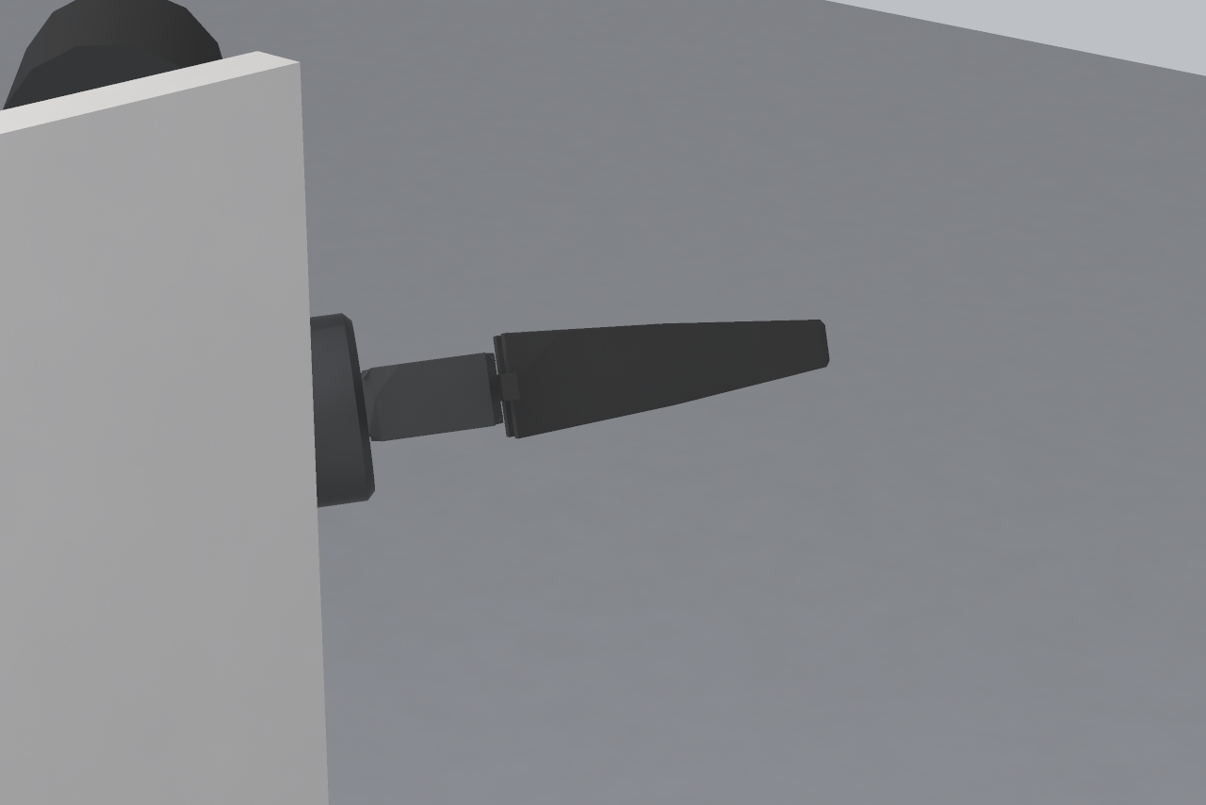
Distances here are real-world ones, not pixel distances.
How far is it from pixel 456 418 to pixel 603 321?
307.3 centimetres

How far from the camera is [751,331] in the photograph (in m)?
0.900

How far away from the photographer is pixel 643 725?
2748mm

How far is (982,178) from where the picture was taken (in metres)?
4.650

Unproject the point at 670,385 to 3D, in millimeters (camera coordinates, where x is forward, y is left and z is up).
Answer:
(893, -24, 6)

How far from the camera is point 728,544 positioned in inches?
125.11

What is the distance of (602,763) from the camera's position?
2.672 m

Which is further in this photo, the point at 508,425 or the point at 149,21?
the point at 508,425

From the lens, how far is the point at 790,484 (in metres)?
3.353

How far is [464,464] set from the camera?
340.6 centimetres

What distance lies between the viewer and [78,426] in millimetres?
747

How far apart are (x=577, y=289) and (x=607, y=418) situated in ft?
10.436

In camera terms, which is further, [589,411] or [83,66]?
[589,411]

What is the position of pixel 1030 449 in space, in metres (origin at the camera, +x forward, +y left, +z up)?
(3.469, -0.589, -0.064)

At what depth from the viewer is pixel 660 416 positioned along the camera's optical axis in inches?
140.55

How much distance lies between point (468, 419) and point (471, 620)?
7.015ft

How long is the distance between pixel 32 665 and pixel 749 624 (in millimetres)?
2250

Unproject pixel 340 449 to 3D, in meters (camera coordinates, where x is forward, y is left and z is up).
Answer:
(0.870, 0.091, -0.016)

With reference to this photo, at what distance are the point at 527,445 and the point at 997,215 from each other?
1.322 metres

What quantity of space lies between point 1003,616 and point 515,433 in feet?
7.162
